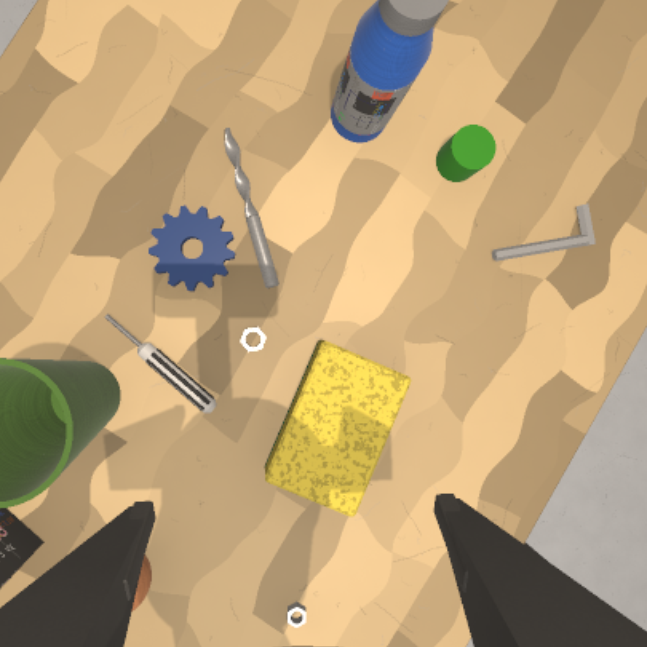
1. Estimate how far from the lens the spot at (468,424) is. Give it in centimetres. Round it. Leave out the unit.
37
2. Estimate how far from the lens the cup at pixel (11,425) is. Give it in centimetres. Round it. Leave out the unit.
28
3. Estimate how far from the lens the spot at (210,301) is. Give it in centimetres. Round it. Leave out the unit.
34
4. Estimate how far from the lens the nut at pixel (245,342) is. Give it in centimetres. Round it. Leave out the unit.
34
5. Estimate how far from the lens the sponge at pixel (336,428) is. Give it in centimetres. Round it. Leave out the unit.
32
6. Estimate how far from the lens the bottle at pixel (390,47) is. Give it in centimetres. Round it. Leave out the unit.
24
